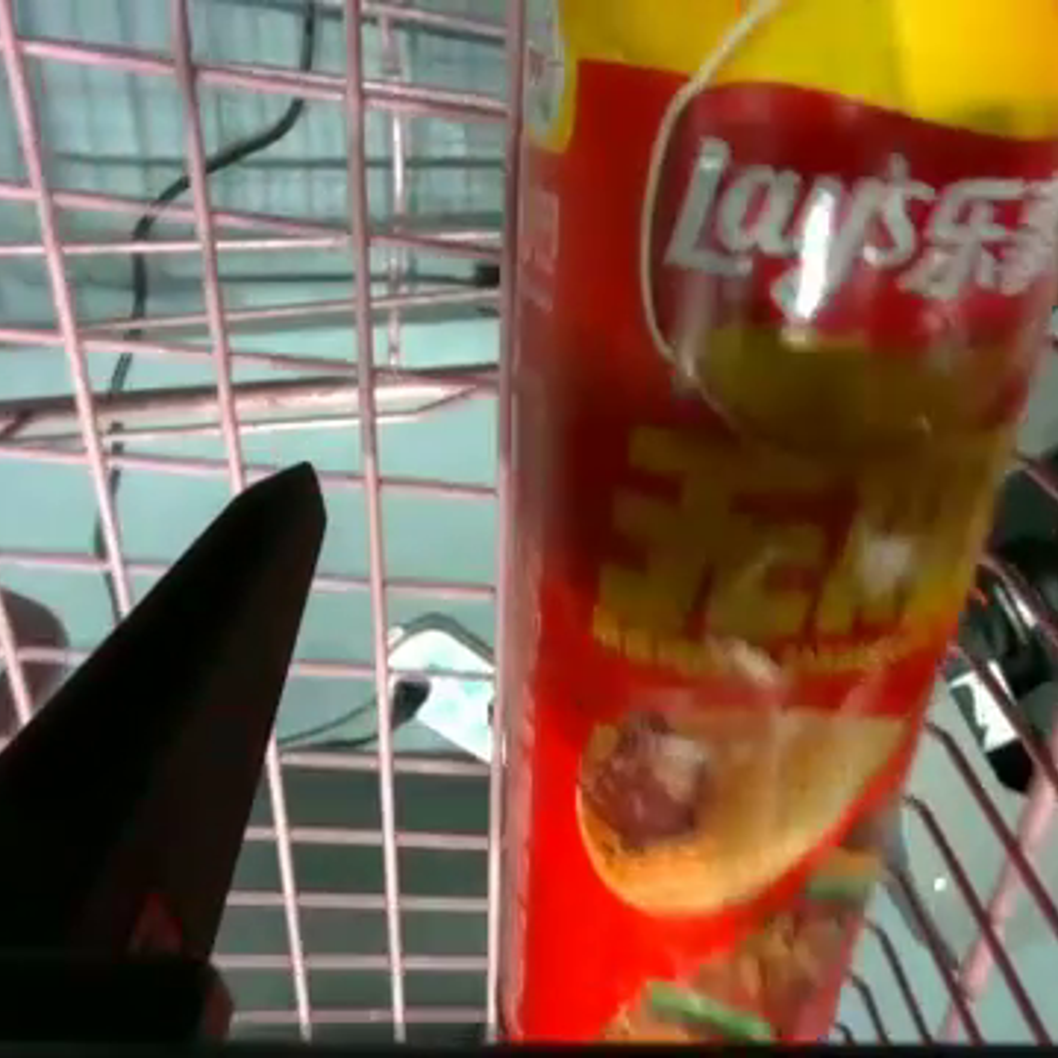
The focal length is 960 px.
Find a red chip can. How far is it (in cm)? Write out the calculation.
Location: (762, 589)
Opposite edges: (526, 496), (986, 532)
Apparent size = √((986 - 526)² + (532 - 496)²) = 461 px
Real size ≈ 5.9 cm
Depth = focal length · real size / apparent size = 960 · 5.9 / 461 = 12.3 cm
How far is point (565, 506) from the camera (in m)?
0.118
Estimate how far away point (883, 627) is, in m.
0.119
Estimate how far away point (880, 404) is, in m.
0.103
